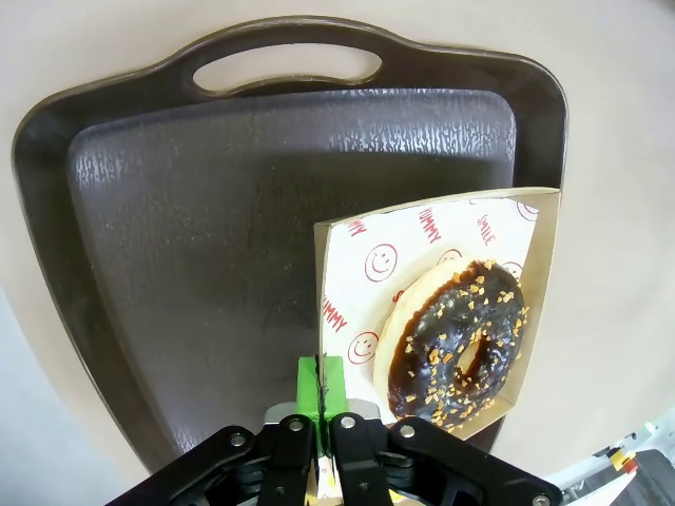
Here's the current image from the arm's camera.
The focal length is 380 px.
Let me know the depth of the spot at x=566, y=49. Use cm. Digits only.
18.2

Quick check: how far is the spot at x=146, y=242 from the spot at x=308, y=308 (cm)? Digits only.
10.4

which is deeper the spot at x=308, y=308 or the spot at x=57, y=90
spot at x=308, y=308

